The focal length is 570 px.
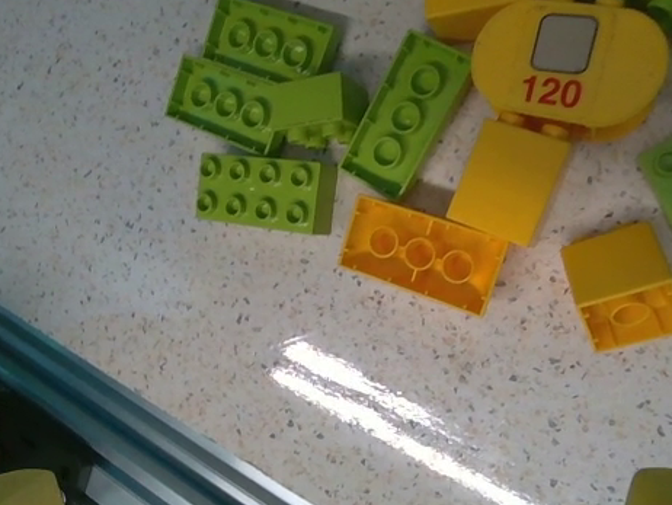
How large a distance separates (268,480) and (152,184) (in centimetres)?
16.8

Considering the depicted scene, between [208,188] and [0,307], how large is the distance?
0.631 feet

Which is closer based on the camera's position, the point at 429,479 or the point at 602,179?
the point at 602,179

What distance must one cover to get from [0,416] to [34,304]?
76mm

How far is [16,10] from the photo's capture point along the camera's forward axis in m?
0.35

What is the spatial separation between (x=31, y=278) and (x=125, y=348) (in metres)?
0.09

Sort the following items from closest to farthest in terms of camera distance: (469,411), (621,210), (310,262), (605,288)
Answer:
(605,288) → (621,210) → (469,411) → (310,262)

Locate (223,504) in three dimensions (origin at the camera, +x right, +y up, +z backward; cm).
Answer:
(-6.0, -13.5, -29.7)

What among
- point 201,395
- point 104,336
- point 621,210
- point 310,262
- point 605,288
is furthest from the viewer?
point 104,336

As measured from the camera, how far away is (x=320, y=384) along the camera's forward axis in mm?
269

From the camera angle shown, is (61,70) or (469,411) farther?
(61,70)

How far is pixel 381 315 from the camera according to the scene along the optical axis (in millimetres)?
256

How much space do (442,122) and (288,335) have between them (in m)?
0.12

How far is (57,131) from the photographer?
337 mm

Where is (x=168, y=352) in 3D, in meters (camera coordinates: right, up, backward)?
(-0.091, -0.055, -0.307)

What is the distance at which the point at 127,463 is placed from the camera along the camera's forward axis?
0.32 metres

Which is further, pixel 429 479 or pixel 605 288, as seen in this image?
pixel 429 479

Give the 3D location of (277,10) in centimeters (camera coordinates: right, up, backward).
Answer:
(-2.7, 10.8, -26.2)

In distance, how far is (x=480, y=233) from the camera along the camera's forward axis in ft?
0.70

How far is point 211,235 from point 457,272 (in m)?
0.13

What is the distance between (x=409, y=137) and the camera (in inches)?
9.54

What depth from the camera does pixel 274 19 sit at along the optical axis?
0.27 m

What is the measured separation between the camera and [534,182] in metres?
0.20
